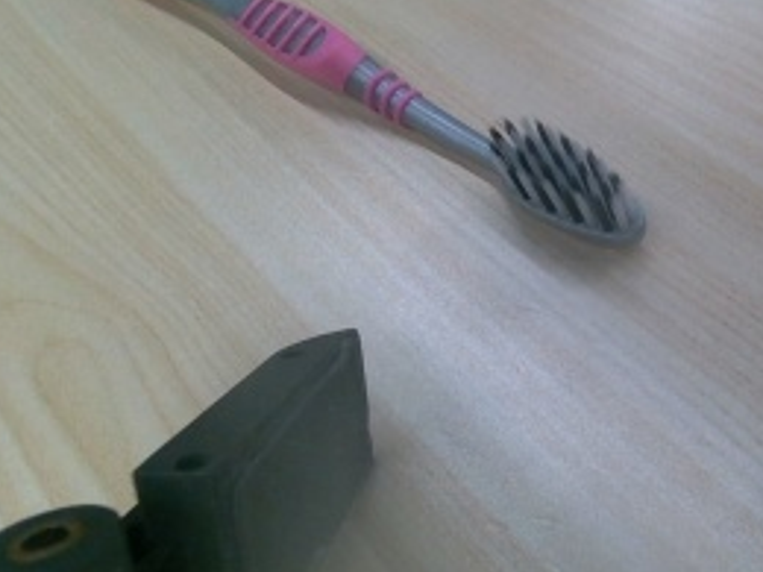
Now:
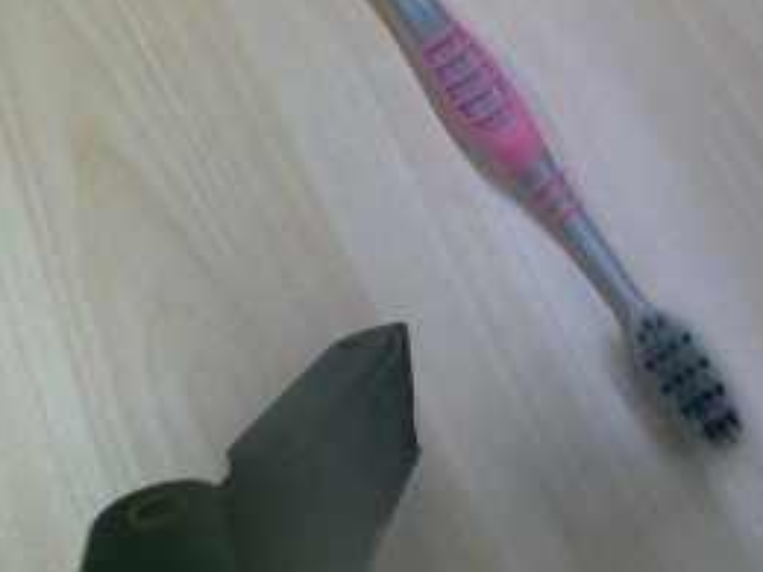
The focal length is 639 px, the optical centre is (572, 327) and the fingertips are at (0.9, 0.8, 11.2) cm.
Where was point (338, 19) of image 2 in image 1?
[170, 44]
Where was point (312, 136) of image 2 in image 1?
[155, 130]
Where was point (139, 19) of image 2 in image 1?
out of view
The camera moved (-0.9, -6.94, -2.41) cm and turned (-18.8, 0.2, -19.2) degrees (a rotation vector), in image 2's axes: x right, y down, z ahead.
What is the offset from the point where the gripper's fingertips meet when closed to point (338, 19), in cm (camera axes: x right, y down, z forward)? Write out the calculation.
Same point in image 1: (170, 44)
Lens distortion: small
Without the rotation = (170, 44) rotated by (18.8, -0.2, 19.2) degrees = (240, -431)
Disparity in y = -431 - 19 = -450 px
Pixels from centre = -431 - 327 = -758 px
Depth = (focal length * move down - pixels from centre * move ahead) / disparity = (639 * (-6.94) - (-758) * (-2.41)) / (-450) = (-4434.66 - 1826.78) / (-450) = -6261.44 / (-450) = 13.9 cm
Right of the camera = (x - centre x) * depth / focal length = (338 - 572) * 13.9 / 639 = -5.1 cm
Down from the camera = (y - centre y) * depth / focal length = (19 - 327) * 13.9 / 639 = -6.7 cm
Offset = (right, down, depth) - fingertips = (-5.1, -6.7, 13.9) - (0.9, 0.8, 11.2) = (-6.0, -7.5, 2.7) cm
Between the fingers? no
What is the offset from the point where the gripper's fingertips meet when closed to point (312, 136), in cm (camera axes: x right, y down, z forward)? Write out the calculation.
Same point in image 1: (155, 130)
Lens distortion: small
Without the rotation = (155, 130) rotated by (18.8, -0.2, 19.2) degrees = (205, -304)
Disparity in y = -304 - 136 = -440 px
Pixels from centre = -304 - 327 = -631 px
Depth = (focal length * move down - pixels from centre * move ahead) / disparity = (639 * (-6.94) - (-631) * (-2.41)) / (-440) = (-4434.66 - 1520.71) / (-440) = -5955.37 / (-440) = 13.5 cm
Right of the camera = (x - centre x) * depth / focal length = (312 - 572) * 13.5 / 639 = -5.5 cm
Down from the camera = (y - centre y) * depth / focal length = (136 - 327) * 13.5 / 639 = -4.0 cm
Offset = (right, down, depth) - fingertips = (-5.5, -4.0, 13.5) - (0.9, 0.8, 11.2) = (-6.4, -4.8, 2.3) cm
Between the fingers? no
